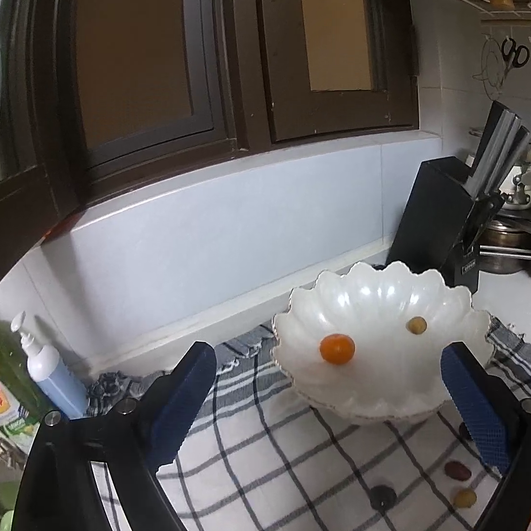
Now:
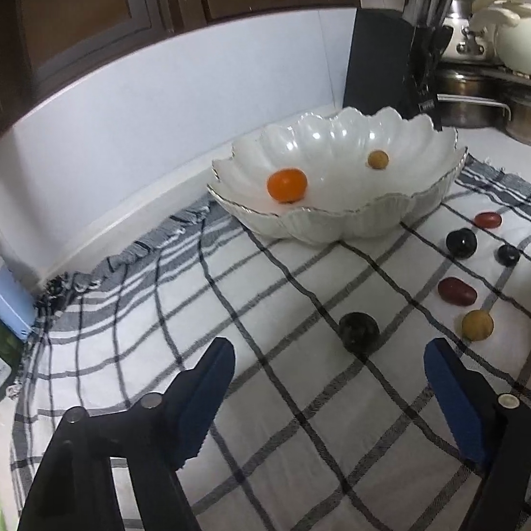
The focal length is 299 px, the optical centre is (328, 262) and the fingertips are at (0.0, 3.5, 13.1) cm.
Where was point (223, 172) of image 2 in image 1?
[281, 326]
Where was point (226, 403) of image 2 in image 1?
out of view
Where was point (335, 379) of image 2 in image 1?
[362, 525]
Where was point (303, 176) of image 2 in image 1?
[352, 344]
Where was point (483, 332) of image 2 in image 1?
[467, 504]
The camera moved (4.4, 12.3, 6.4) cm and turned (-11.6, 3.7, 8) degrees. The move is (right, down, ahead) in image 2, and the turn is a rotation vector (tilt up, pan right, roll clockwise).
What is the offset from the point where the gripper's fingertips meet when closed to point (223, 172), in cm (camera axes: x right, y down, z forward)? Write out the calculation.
Match in image 1: (281, 326)
Lens distortion: too large to triangulate
Estimated depth ≈ 32.1 cm
Right of the camera ≈ -12.2 cm
Down from the camera ≈ -10.5 cm
From the fingertips = (right, down, depth) − fingertips = (-12.2, -10.5, 32.1) − (0.0, 3.5, 13.1) = (-12.2, -14.0, 19.0) cm
Between the fingers? no
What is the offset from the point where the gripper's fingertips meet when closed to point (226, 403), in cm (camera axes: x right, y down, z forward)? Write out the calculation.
Match in image 1: out of view, so can't triangulate
Estimated depth ≈ 18.3 cm
Right of the camera ≈ -7.1 cm
Down from the camera ≈ 9.8 cm
From the fingertips = (right, down, depth) − fingertips = (-7.1, 9.8, 18.3) − (0.0, 3.5, 13.1) = (-7.1, 6.3, 5.2) cm
Between the fingers? no
